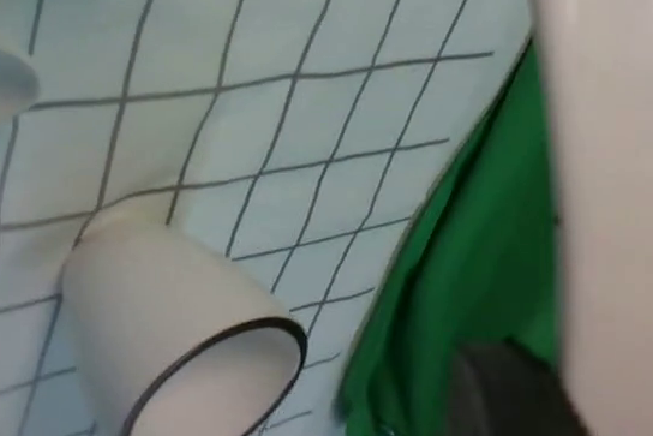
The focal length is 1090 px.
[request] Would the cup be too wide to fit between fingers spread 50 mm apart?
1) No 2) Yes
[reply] 2
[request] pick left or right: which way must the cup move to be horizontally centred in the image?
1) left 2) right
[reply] 2
